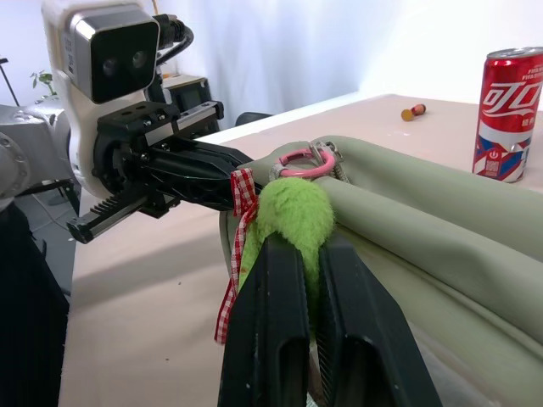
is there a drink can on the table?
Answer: Yes, there's a can on the table.
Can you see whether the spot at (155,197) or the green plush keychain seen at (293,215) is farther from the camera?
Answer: The spot at (155,197)
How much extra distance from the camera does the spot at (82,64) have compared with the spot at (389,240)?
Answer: 0.048 metres
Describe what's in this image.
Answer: A black gripper holds a fuzzy green item with a pink ring and checkered ribbon beside a grey-green fabric bag on a table, with another robot arm and a red can nearby.
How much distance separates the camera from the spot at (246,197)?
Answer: 0.118 metres
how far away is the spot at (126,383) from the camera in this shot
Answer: 0.243 metres
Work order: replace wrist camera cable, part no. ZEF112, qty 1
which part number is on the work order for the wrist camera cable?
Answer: The part number is ZEF112.
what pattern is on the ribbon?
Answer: Red and white checks
